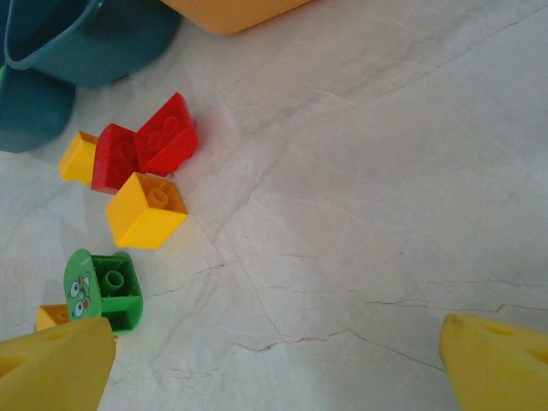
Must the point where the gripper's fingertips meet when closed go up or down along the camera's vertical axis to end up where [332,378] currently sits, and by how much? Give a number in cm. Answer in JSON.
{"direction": "down", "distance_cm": 4.3}

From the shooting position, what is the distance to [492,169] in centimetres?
13.1

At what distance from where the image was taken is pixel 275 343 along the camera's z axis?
0.564 feet

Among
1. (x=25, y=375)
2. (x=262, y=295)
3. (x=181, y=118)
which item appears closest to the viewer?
(x=25, y=375)

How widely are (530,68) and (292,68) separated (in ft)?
0.37

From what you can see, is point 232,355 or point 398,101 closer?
point 398,101

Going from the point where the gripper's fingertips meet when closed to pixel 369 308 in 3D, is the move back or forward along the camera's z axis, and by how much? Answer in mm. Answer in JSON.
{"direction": "forward", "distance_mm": 56}

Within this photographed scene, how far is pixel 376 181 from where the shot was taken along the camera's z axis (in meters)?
0.16

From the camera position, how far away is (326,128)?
177 mm

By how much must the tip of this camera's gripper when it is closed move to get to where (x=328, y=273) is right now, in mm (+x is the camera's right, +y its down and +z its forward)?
(27, -3, 70)

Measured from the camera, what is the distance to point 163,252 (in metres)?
0.23

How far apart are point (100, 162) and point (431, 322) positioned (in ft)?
0.74

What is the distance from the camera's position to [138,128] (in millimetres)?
277

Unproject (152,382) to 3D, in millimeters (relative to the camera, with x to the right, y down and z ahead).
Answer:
(-76, 114, 217)

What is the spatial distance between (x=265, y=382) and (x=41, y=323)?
0.610 feet

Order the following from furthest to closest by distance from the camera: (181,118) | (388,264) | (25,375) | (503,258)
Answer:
(181,118) → (388,264) → (503,258) → (25,375)

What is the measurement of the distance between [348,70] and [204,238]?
129 millimetres

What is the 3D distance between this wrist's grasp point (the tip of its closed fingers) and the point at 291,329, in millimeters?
80

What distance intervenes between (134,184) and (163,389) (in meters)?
0.13

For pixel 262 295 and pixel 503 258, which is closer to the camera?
pixel 503 258

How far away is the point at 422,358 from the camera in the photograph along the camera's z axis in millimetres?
134

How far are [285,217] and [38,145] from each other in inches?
12.99

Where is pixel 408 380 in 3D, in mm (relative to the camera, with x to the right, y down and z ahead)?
(56, 70, 135)

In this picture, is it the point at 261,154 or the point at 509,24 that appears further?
the point at 261,154

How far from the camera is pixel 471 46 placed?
5.64 inches

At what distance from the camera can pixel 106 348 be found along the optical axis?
90 millimetres

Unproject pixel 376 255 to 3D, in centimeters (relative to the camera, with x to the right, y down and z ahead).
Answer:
(4.8, 2.2, 15.1)
